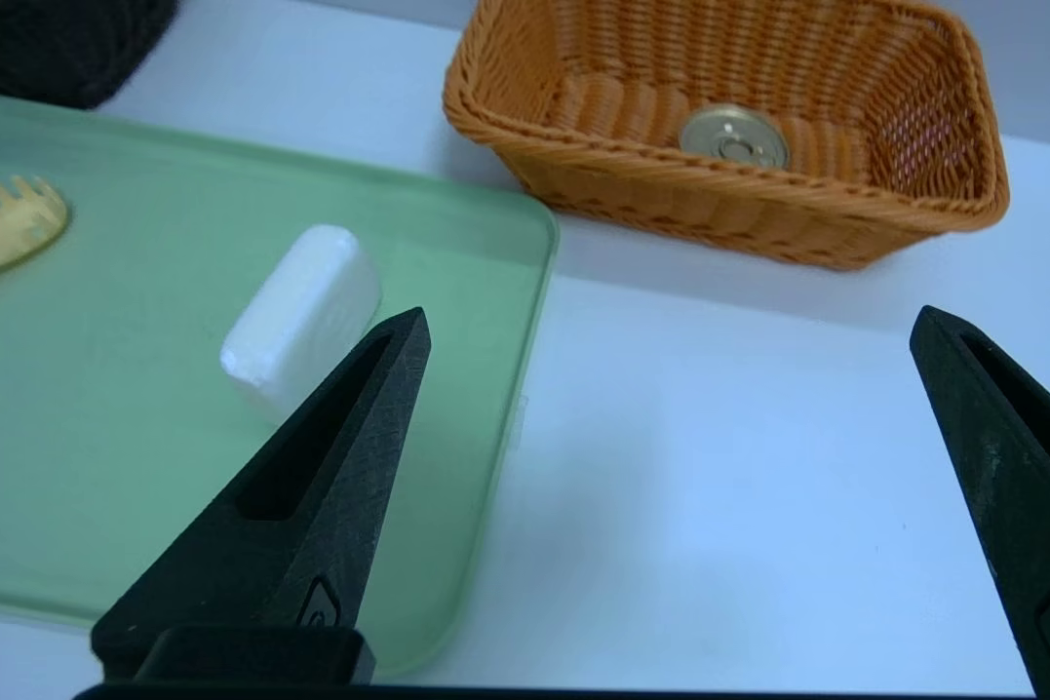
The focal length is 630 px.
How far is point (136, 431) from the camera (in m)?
0.300
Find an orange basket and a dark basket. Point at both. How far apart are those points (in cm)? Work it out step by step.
Orange basket: pixel (580, 81), depth ≈ 44.7 cm
Dark basket: pixel (68, 47), depth ≈ 36.3 cm
Offset across the image ≈ 29.2 cm
Depth offset = 44.7 - 36.3 = 8.4 cm
Distance = sqrt(offset across the image^2 + depth offset^2) = sqrt(29.2^2 + 8.4^2) = 30.4 cm
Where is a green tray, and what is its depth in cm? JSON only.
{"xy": [125, 430], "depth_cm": 30.0}
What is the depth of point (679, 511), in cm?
30.8
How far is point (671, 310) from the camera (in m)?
0.368
